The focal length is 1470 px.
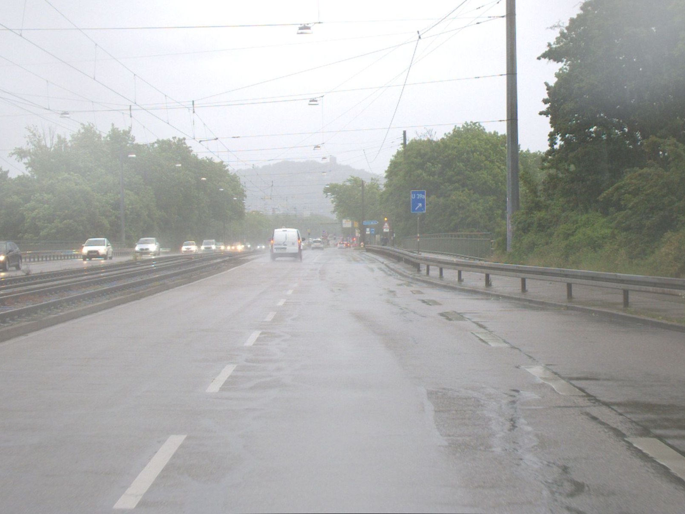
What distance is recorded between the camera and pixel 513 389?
49.1 ft

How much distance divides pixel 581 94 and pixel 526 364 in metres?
30.9

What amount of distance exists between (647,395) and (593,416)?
6.96 feet

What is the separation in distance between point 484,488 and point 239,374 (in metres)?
7.36

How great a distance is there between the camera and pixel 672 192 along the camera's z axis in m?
38.9

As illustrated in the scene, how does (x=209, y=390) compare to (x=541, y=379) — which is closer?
(x=209, y=390)

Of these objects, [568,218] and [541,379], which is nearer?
[541,379]

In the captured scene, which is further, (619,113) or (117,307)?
(619,113)

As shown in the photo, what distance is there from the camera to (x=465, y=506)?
8.50m

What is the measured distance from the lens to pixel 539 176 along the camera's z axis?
5681 centimetres

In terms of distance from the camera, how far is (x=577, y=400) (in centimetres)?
1398

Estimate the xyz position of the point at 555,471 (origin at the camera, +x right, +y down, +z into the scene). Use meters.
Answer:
(1.41, 1.41, 9.70)

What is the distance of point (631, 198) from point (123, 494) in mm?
32972

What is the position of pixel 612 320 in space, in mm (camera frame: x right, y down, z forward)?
(4946, 1159, 26791)

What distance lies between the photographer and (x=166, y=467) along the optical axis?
9766mm

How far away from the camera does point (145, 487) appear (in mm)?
8993

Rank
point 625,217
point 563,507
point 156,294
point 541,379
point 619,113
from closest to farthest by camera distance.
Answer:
point 563,507
point 541,379
point 156,294
point 625,217
point 619,113

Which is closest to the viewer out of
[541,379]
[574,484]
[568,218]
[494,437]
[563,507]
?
[563,507]

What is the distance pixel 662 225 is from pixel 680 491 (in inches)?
1181

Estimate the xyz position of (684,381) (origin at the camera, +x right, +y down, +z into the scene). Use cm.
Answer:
(370, 133, 1586)

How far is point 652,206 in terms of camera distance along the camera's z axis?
39.2 meters

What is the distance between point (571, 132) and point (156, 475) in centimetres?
4006

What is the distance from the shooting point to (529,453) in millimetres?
10586
